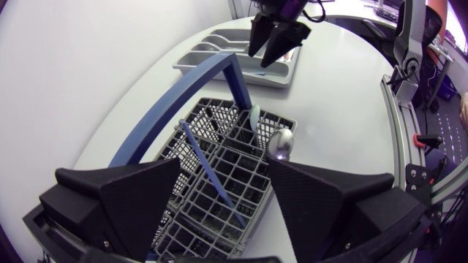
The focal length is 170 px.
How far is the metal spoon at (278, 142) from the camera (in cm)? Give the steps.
Actual span ~ 2.6 cm
Opposite edges: (268, 140), (293, 146)
Apparent span = sqrt((293 - 268)**2 + (146 - 140)**2) = 26 px
Distance from the camera = focal length * actual span / apparent span = 170 * 2.6 / 26 = 17.0 cm
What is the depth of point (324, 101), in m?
0.339
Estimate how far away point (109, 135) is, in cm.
44.8
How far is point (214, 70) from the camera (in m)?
0.132
